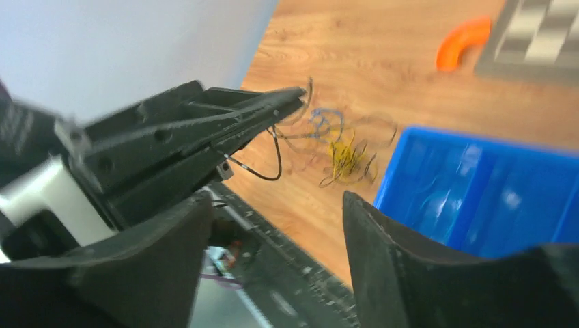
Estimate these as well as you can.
Horizontal alignment with the checkerboard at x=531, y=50 requires moving which way, left or right? Reply in plain English.
Answer:
Right, judging by the image.
The blue bin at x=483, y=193 within 20 centimeters of the fingers' ends?
Answer:
No
How far forward, along the gripper's axis, is the checkerboard from the tips of the jaws? Reply in plain English.
Answer:
Around 25.8 centimeters to go.
